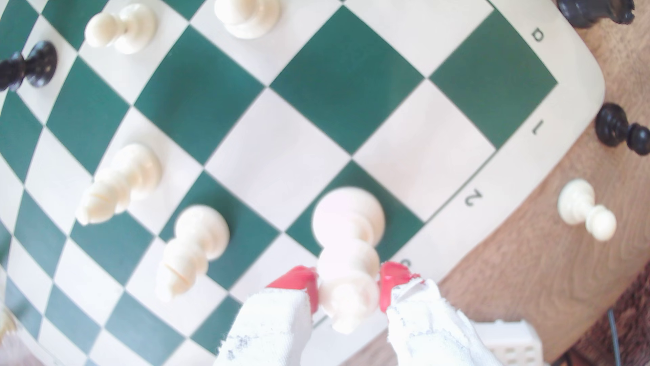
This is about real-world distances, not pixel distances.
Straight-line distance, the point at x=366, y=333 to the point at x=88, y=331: 15.0 cm.
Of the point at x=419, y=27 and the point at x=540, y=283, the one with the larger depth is the point at x=540, y=283.
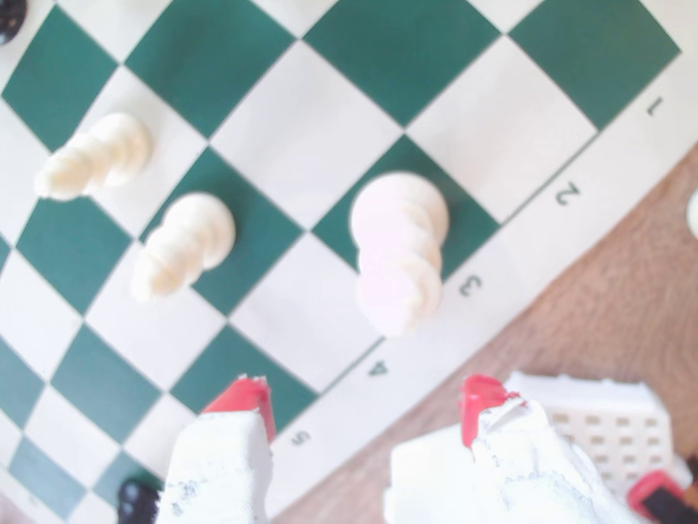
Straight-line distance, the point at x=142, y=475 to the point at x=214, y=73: 15.0 cm.
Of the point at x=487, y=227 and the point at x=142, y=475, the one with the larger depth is the point at x=142, y=475.
